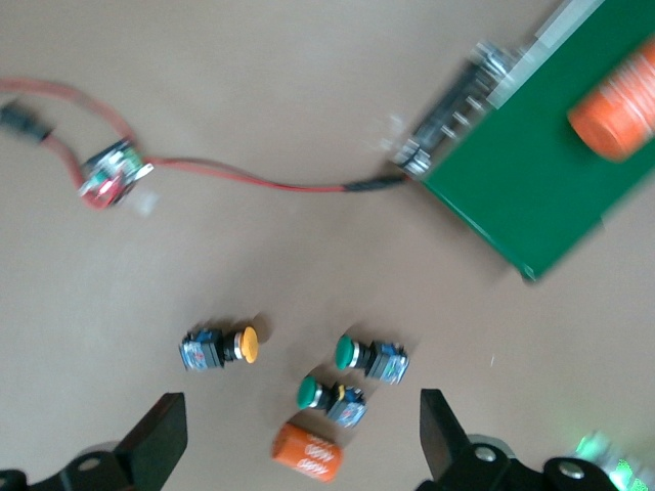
The actual length of the orange cylinder is close to 9 cm.
From the lens, the orange cylinder is about 48 cm away.
